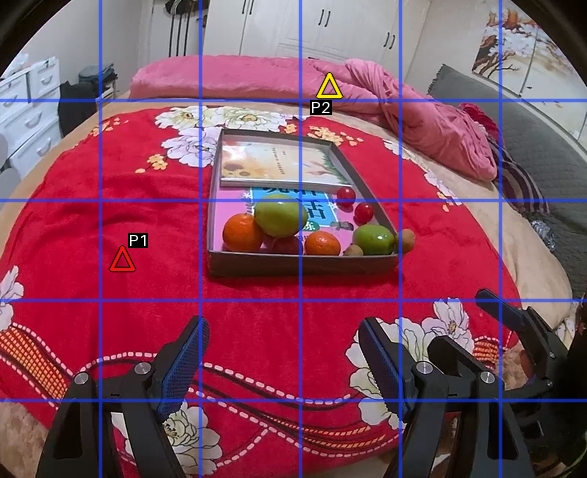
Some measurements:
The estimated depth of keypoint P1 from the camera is 199 mm.
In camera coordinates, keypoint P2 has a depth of 731 mm.
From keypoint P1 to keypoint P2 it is 850 mm.
